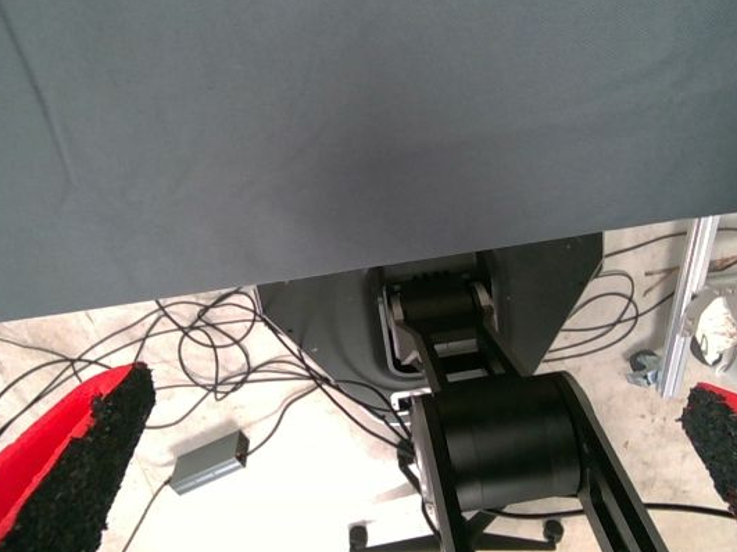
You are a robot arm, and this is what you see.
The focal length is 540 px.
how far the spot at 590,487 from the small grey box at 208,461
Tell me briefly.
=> Straight line: 113.3 cm.
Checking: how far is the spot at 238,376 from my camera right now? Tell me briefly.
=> 132.4 cm from the camera.
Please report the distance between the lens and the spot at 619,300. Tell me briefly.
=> It's roughly 133.0 cm from the lens.
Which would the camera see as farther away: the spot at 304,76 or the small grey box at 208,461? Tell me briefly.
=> I think the small grey box at 208,461.
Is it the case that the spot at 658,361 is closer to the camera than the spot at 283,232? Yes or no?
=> no
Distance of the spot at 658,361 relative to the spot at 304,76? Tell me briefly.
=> Straight line: 143.5 cm.
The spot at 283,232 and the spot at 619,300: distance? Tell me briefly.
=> ~126.2 cm
